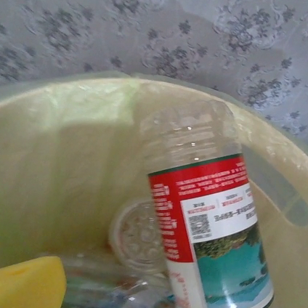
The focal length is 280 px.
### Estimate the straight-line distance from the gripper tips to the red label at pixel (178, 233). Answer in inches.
2.7 inches

